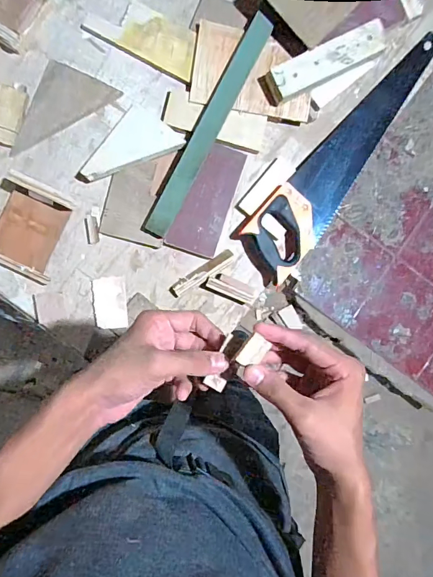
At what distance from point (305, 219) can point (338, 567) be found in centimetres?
50.2

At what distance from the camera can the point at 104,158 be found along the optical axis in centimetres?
67.0

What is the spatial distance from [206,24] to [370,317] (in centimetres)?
100.9

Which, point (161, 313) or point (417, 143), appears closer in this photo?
point (161, 313)

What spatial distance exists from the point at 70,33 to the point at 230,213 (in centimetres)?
41.1

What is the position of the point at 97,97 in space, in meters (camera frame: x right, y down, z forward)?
(-0.207, -0.334, 0.681)

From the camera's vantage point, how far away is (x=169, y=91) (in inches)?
26.69

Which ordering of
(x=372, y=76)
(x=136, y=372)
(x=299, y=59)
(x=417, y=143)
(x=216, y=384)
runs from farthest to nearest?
(x=417, y=143) → (x=372, y=76) → (x=299, y=59) → (x=216, y=384) → (x=136, y=372)

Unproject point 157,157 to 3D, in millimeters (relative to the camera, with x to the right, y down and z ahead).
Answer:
(-103, -228, 677)

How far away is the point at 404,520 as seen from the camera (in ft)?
4.91

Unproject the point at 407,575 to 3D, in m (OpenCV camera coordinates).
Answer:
(0.738, 1.106, 1.489)

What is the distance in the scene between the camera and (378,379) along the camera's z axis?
139.5cm

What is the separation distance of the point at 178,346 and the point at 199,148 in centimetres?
40.4

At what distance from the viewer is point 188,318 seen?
0.38 meters

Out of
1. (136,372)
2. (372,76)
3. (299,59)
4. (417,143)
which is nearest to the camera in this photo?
(136,372)

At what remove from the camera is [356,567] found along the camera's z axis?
1.018 ft

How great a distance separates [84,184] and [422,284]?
1.15 meters

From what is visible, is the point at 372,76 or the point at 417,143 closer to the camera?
the point at 372,76

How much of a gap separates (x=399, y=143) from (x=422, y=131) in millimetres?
90

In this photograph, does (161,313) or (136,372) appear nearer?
(136,372)

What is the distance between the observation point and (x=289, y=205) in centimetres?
66.5

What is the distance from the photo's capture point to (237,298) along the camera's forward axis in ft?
2.25

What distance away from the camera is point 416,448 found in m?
1.44
